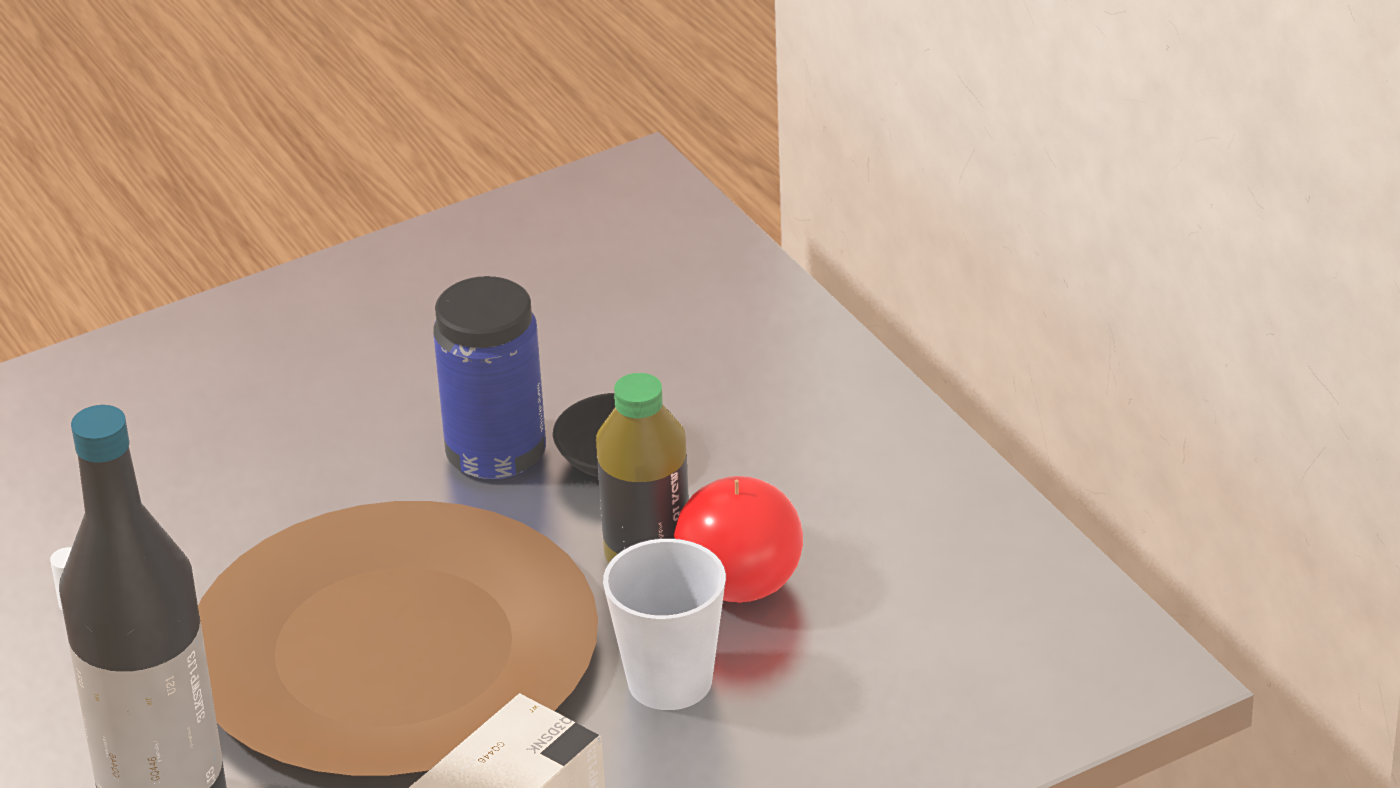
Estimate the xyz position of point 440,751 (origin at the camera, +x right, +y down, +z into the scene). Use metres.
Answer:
(-0.157, 0.216, 2.223)

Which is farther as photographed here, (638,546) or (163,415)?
(163,415)

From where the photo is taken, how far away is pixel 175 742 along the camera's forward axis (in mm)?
2126

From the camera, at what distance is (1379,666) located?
233.1 centimetres

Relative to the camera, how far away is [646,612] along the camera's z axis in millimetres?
2281

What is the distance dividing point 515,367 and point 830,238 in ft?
1.65

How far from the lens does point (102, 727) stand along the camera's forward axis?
212.0 centimetres

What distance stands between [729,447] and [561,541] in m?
0.14

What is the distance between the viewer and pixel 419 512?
240.1 centimetres

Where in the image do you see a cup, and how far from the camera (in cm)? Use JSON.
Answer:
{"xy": [666, 619], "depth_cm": 220.3}

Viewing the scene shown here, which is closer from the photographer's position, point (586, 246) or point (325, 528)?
point (325, 528)

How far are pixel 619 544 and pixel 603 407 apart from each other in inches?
5.99

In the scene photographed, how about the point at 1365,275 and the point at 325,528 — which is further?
the point at 325,528

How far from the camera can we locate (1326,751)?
7.962ft

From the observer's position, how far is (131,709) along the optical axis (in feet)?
6.90

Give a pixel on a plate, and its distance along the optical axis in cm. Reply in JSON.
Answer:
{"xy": [391, 634], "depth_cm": 232.2}

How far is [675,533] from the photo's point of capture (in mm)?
2328

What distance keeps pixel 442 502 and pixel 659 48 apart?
212.9 centimetres

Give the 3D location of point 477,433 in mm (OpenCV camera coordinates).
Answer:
(-146, 26, 2417)
